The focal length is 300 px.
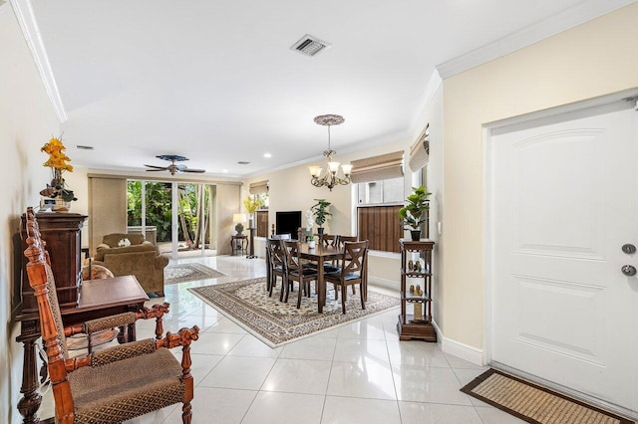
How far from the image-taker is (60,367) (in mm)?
1125

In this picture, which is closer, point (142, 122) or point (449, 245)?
point (449, 245)

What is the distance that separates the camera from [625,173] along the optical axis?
183cm

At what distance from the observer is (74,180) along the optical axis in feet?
24.3

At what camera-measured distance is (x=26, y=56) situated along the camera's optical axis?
2.04 metres

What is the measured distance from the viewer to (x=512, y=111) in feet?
7.37

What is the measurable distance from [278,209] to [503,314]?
613cm

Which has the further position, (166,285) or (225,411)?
(166,285)

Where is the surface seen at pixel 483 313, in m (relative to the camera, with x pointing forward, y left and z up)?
(2.43, -1.35, -0.83)

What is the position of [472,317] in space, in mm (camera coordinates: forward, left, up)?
(2494, -1290, -887)

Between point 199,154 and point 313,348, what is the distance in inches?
194

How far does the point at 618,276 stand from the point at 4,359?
3569mm

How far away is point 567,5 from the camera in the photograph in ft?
6.12

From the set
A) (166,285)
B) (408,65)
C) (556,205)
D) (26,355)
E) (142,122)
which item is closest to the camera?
(26,355)

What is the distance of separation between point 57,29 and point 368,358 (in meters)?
3.44

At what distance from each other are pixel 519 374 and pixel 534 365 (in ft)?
0.48

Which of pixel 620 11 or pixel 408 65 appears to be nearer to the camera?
pixel 620 11

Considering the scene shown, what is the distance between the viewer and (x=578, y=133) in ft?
6.63

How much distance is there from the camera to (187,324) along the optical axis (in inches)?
135

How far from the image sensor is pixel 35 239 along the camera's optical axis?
1.35 metres

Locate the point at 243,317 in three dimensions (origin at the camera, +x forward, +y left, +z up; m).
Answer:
(3.62, 0.92, -1.29)

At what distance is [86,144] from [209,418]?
5522 mm

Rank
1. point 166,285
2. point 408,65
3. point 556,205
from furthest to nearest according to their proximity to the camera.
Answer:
1. point 166,285
2. point 408,65
3. point 556,205
